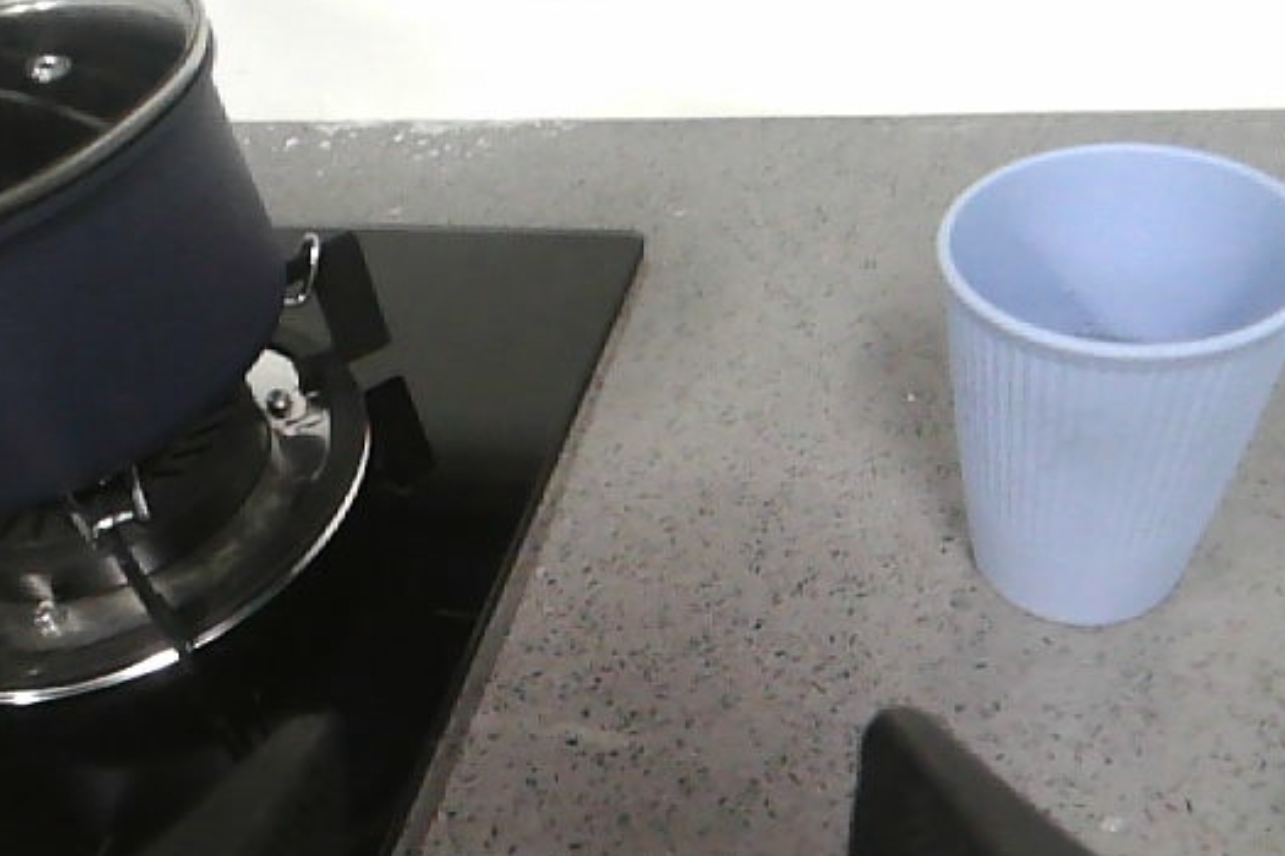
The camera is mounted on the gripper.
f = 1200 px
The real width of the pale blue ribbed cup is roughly 8 centimetres.
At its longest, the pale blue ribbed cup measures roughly 12 centimetres.
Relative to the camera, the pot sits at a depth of 29 centimetres.
